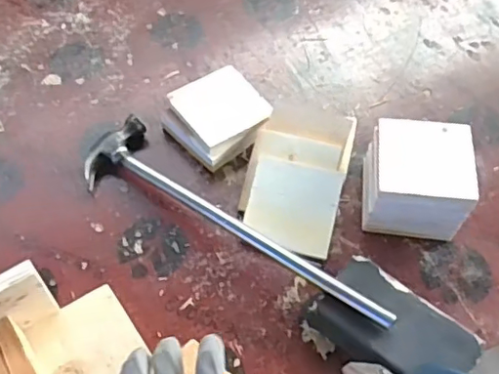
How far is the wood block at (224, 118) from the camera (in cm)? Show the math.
Edges: (180, 145), (247, 80)
Physical span parallel to the image plane ≈ 10.6 cm
Span in pixels = √((247 − 180)² + (145 − 80)²) = 93 px
Focal length ≈ 580 px
Depth = focal length × physical span / span in pixels = 580 × 10.6 / 93 = 66.1 cm
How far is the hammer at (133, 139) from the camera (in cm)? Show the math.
Edges: (124, 123), (389, 326)
Physical span parallel to the image plane ≈ 33.2 cm
Span in pixels = √((389 − 124)² + (326 − 123)²) = 334 px
Depth = focal length × physical span / span in pixels = 580 × 33.2 / 334 = 57.7 cm
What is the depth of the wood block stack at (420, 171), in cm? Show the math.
Edges: (420, 120), (420, 238)
Physical span parallel to the image plane ≈ 12.0 cm
Span in pixels = 238 − 120 = 118 px
Depth = focal length × physical span / span in pixels = 580 × 12.0 / 118 = 59.0 cm
